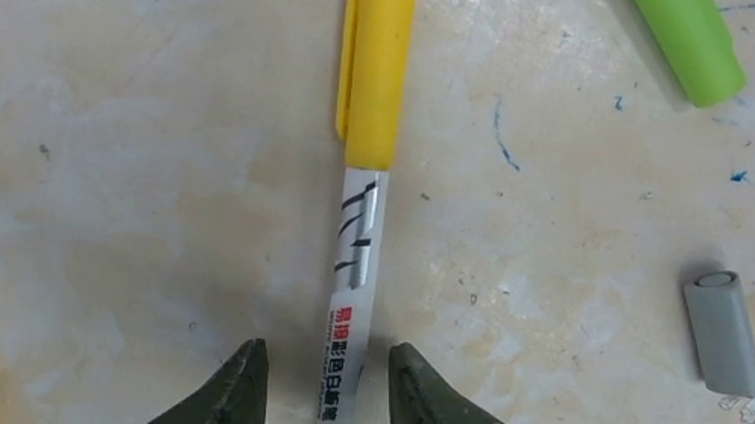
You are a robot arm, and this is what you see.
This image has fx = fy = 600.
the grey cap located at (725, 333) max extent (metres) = 0.032
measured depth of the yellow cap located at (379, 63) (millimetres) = 126
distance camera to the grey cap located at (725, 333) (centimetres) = 14.4
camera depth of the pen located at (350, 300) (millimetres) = 142
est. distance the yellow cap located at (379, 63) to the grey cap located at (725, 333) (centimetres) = 10.6
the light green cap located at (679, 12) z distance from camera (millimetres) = 123
